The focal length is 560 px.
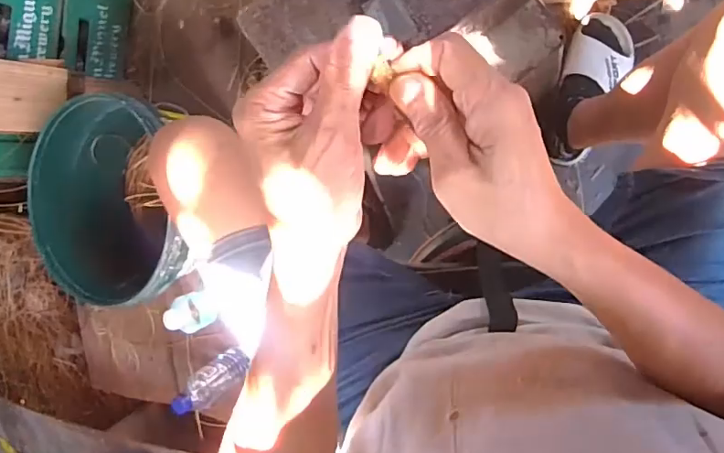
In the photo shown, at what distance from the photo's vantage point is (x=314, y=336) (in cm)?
31.1

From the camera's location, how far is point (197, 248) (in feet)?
1.677

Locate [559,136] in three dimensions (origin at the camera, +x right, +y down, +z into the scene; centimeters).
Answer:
(28.3, -12.5, 76.6)

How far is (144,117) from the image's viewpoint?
715 mm

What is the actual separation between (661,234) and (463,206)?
252 mm

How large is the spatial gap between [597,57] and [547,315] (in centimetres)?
51.9

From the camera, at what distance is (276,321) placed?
301 millimetres

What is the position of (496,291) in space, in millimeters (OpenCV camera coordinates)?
(115, 58, 477)

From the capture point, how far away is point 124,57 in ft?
3.609

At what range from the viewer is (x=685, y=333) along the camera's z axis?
0.991 ft

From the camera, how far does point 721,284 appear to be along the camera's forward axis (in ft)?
1.385

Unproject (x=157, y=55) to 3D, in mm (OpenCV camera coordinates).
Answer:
(-415, -328, 1034)

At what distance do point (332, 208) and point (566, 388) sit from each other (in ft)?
0.634

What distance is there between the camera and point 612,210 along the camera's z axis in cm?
48.5

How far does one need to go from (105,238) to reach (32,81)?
0.290m

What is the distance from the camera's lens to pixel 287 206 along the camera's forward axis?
0.276m

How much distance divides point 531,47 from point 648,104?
0.475 ft
